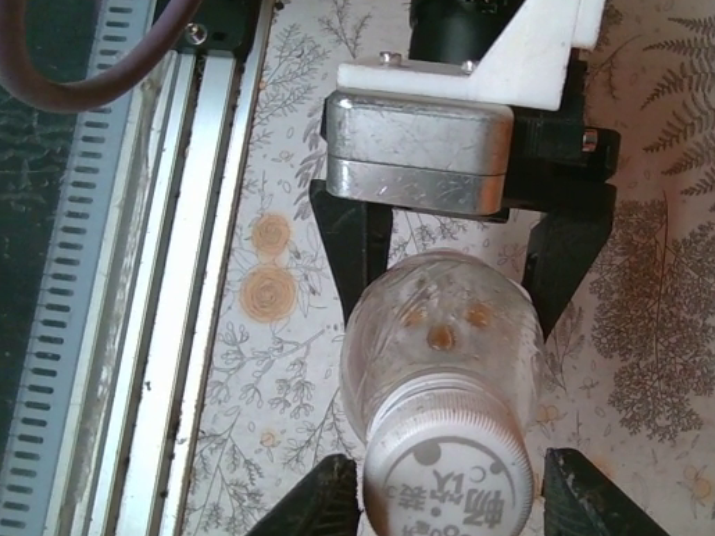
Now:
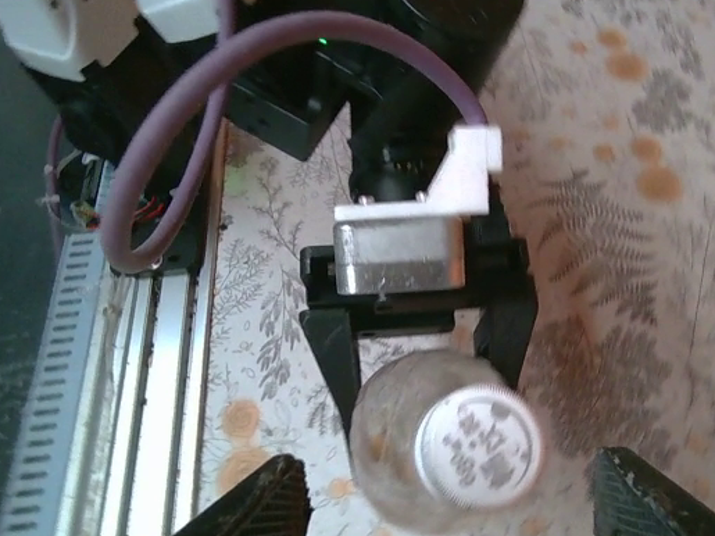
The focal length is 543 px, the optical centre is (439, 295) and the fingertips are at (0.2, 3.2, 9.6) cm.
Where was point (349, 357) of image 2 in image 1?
[360, 246]
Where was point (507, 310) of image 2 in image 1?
[565, 232]
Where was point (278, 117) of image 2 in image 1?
out of view
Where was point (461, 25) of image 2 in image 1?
out of view
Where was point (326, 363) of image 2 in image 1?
[334, 244]
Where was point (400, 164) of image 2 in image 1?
out of view
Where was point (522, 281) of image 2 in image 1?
[595, 198]
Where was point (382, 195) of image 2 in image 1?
[448, 37]
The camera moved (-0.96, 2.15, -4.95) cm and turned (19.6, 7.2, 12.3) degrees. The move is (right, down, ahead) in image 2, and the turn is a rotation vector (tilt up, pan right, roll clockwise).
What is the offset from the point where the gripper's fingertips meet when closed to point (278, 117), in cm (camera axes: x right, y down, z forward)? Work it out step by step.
In image 1: out of view, so can't triangulate
Depth: about 25.9 cm
Right of the camera = (x - centre x) * depth / focal length = (278 - 439) * 25.9 / 543 = -7.7 cm
Down from the camera = (y - centre y) * depth / focal length = (117 - 295) * 25.9 / 543 = -8.5 cm
From the fingertips = (right, down, depth) - fingertips = (-7.7, -8.5, 25.9) - (0.2, 3.2, 9.6) = (-7.9, -11.7, 16.3) cm
Would the fingertips close on that exact spot? no
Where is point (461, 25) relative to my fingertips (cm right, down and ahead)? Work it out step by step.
In image 1: out of view, so can't triangulate
Depth: about 19.2 cm
Right of the camera = (x - centre x) * depth / focal length = (461 - 439) * 19.2 / 543 = 0.8 cm
Down from the camera = (y - centre y) * depth / focal length = (25 - 295) * 19.2 / 543 = -9.5 cm
From the fingertips = (right, down, depth) - fingertips = (0.8, -9.5, 19.2) - (0.2, 3.2, 9.6) = (0.6, -12.7, 9.6) cm
Would the fingertips close on that exact spot? no
